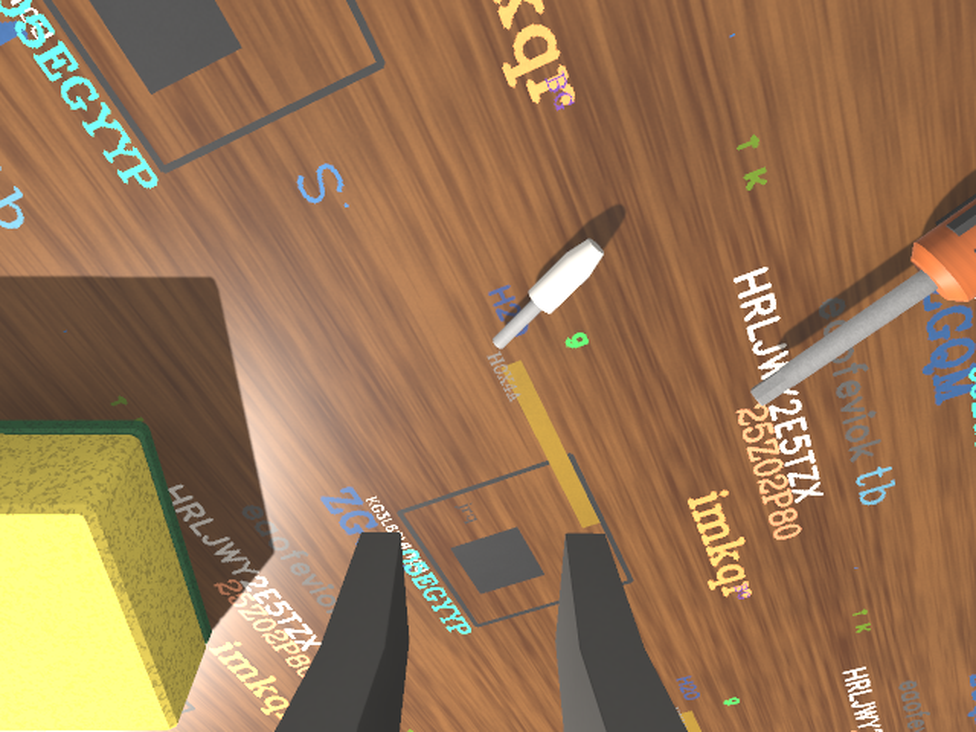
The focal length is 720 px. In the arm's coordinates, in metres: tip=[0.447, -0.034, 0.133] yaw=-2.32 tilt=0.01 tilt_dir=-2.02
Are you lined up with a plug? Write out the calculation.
Plug: at (554, 287)
Going straight down, the gripper lands at: (482, 257)
Error right in the image ≈ 0.020 m
Error up in the image ≈ -0.005 m
Image right, in the arm's axes = (cos(yaw), sin(yaw)) = (cos(-2.32), sin(-2.32)) = (-0.681, -0.732)
Image up, in the arm's axes = (-sin(yaw), cos(yaw)) = (0.732, -0.681)
Move = error right × image right + error up × image up = 0.020 × (-0.681, -0.732) + (-0.005) × (0.732, -0.681) = (-0.017, -0.011) m
Target = tip + move = (0.447, -0.034) + (-0.017, -0.011) = (0.430, -0.045) m
Length of the move = √((-0.017)² + (-0.011)²) = 0.02025 m
Lined up (within 0.02 m)? 0.02025 ≥ 0.02, so no
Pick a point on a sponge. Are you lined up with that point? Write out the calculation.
Sponge: at (92, 581)
Going straight down, the gripper lands at: (482, 257)
Error right in the image ≈ -0.111 m
Error up in the image ≈ -0.082 m
Image right, in the arm's axes = (cos(yaw), sin(yaw)) = (cos(-2.32), sin(-2.32)) = (-0.681, -0.732)
Image up, in the arm's axes = (-sin(yaw), cos(yaw)) = (0.732, -0.681)
Move = error right × image right + error up × image up = -0.111 × (-0.681, -0.732) + (-0.082) × (0.732, -0.681) = (0.016, 0.137) m
Target = tip + move = (0.447, -0.034) + (0.016, 0.137) = (0.463, 0.103) m
Length of the move = √(0.016² + 0.137²) = 0.138 m
Lined up (within 0.02 m)? 0.138 ≥ 0.02, so no
